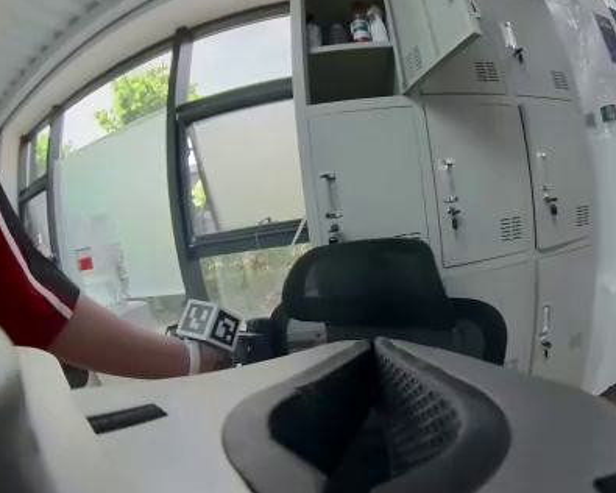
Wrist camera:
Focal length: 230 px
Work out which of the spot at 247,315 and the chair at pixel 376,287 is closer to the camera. chair at pixel 376,287
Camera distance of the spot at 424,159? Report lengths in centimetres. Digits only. 49.0
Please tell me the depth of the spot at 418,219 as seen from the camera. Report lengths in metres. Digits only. 0.515
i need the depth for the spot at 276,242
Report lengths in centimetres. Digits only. 134.2
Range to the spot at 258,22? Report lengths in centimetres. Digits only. 125.5
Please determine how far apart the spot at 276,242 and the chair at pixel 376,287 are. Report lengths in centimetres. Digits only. 96.4
